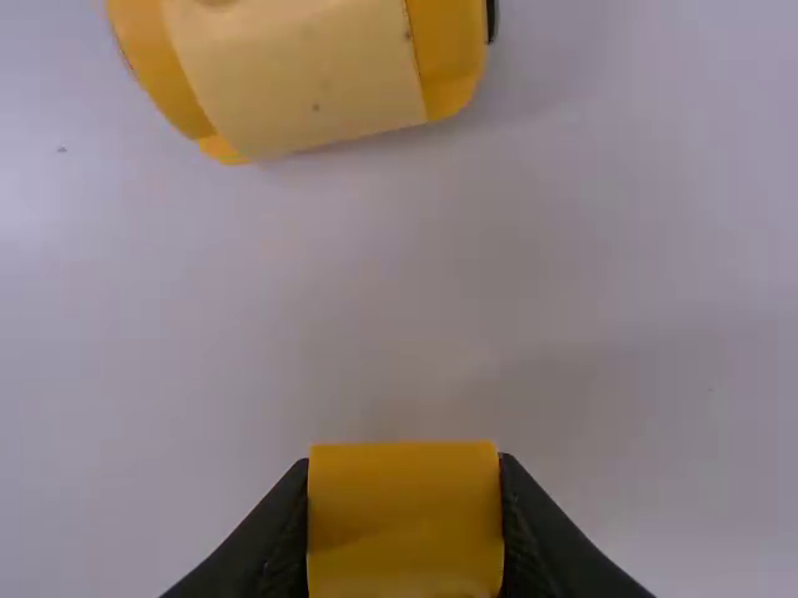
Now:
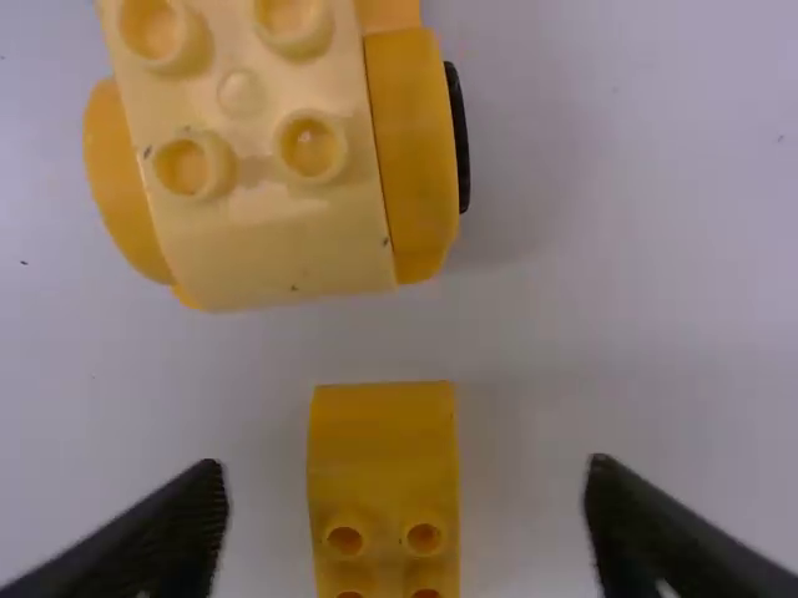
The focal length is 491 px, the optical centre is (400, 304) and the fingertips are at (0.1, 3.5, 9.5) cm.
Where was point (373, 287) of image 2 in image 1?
[397, 107]
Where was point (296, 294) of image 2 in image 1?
[320, 119]
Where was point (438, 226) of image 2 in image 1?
[462, 35]
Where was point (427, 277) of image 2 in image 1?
[456, 109]
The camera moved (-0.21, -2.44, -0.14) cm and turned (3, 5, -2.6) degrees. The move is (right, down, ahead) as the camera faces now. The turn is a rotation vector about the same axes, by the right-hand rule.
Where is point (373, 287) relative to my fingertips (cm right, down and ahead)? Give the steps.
Same point in image 1: (397, 107)
Lens distortion: small
With the camera's turn undone = (397, 107) rotated by (-3, -5, 2.6) degrees = (363, 135)
Shift in y = 135 − 287 = -152 px
Pixels from centre = 135 − 304 = -169 px
Depth = (focal length × move down − pixels from centre × move ahead) ÷ shift = (491 × (-2.44) − (-169) × (-0.14)) ÷ (-152) = (-1198.04 − 23.66) ÷ (-152) = -1221.7 ÷ (-152) = 8.0 cm
Right of the camera = (x − centre x) × depth ÷ focal length = (373 − 400) × 8.0 ÷ 491 = -0.4 cm
Down from the camera = (y − centre y) × depth ÷ focal length = (287 − 304) × 8.0 ÷ 491 = -0.3 cm
From the fingertips = (right, down, depth) − fingertips = (-0.4, -0.3, 8.0) − (0.1, 3.5, 9.5) = (-0.5, -3.8, -1.5) cm
Is that point where the fingertips would close? no
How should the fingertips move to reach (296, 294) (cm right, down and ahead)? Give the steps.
Same point in image 1: (320, 119)
Lens distortion: small
With the camera's turn undone = (320, 119) rotated by (-3, -5, 2.6) degrees = (285, 141)
Shift in y = 141 − 294 = -153 px
Pixels from centre = 141 − 304 = -163 px
Depth = (focal length × move down − pixels from centre × move ahead) ÷ shift = (491 × (-2.44) − (-163) × (-0.14)) ÷ (-153) = (-1198.04 − 22.82) ÷ (-153) = -1220.86 ÷ (-153) = 8.0 cm
Right of the camera = (x − centre x) × depth ÷ focal length = (296 − 400) × 8.0 ÷ 491 = -1.7 cm
Down from the camera = (y − centre y) × depth ÷ focal length = (294 − 304) × 8.0 ÷ 491 = -0.2 cm
From the fingertips = (right, down, depth) − fingertips = (-1.7, -0.2, 8.0) − (0.1, 3.5, 9.5) = (-1.8, -3.7, -1.5) cm
Is that point where the fingertips would close? no
